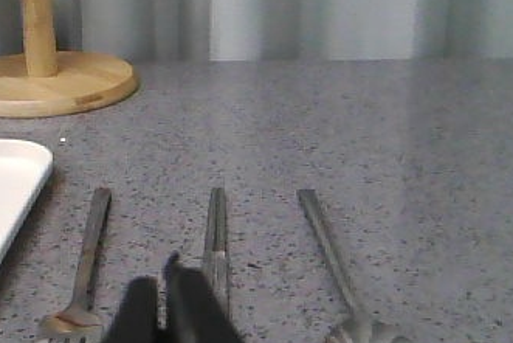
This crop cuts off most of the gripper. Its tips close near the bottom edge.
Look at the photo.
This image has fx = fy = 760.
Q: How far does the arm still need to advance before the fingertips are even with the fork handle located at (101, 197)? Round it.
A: About 27 cm.
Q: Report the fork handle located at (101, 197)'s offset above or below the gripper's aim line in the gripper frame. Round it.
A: 11 cm down.
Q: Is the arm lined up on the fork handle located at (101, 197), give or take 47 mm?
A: No.
